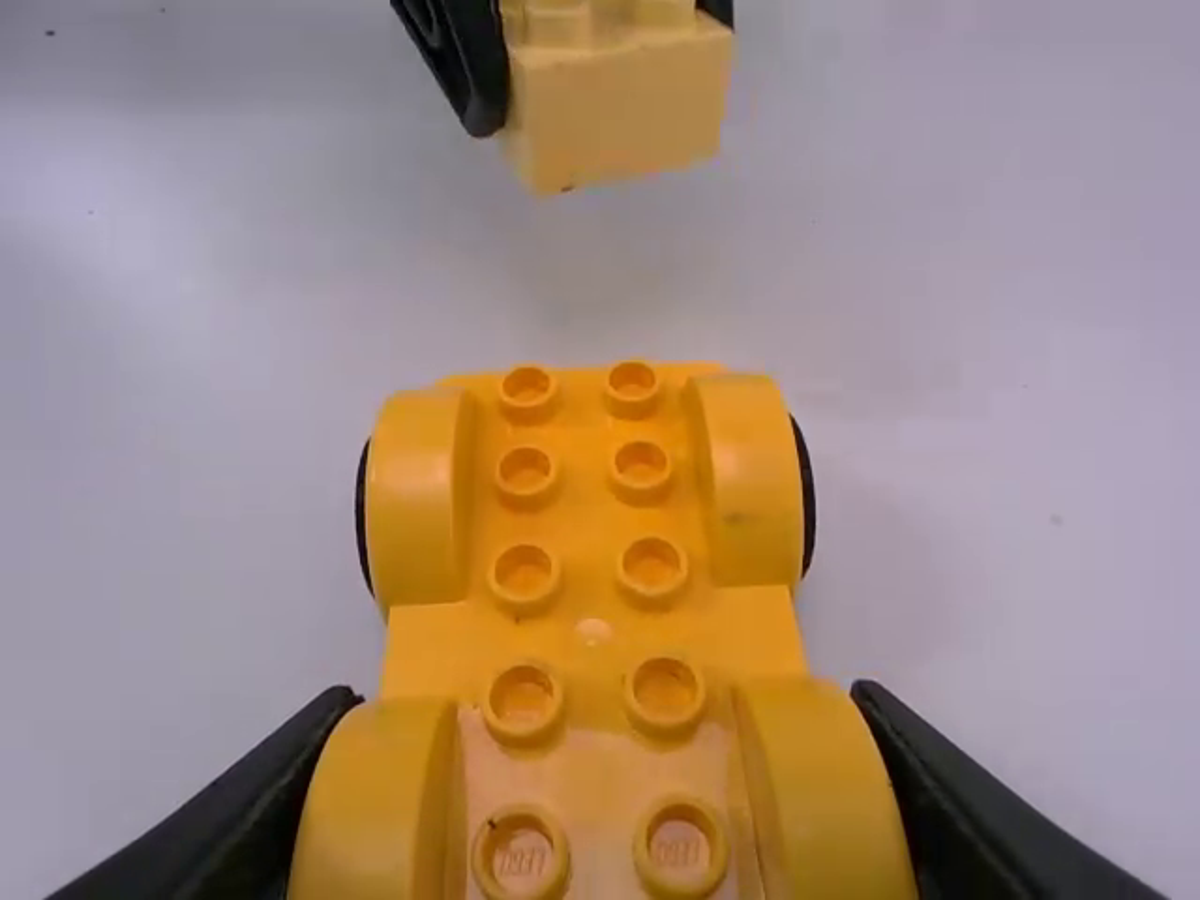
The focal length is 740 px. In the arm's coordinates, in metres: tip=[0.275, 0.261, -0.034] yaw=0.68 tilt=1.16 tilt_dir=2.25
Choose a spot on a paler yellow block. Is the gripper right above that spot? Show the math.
Paler yellow block: at (619, 79)
Going straight down, the gripper lands at: (607, 728)
Offset right in the image ≈ 0.003 m
Offset up in the image ≈ 0.075 m
Image right, in the arm's axes = (cos(yaw), sin(yaw)) = (cos(0.68), sin(0.68)) = (0.778, 0.629)
Image up, in the arm's axes = (-sin(yaw), cos(yaw)) = (-0.629, 0.778)
Move = offset right * image right + offset up * image up = 0.003 * (0.778, 0.629) + 0.075 * (-0.629, 0.778) = (-0.045, 0.060) m
Goal = tip + move = (0.275, 0.261) + (-0.045, 0.060) = (0.230, 0.321) m
Length of the move = sqrt((-0.045)^2 + 0.060^2) = 0.075 m
Lined up (within 0.02 m)? 0.075 >= 0.02, so no
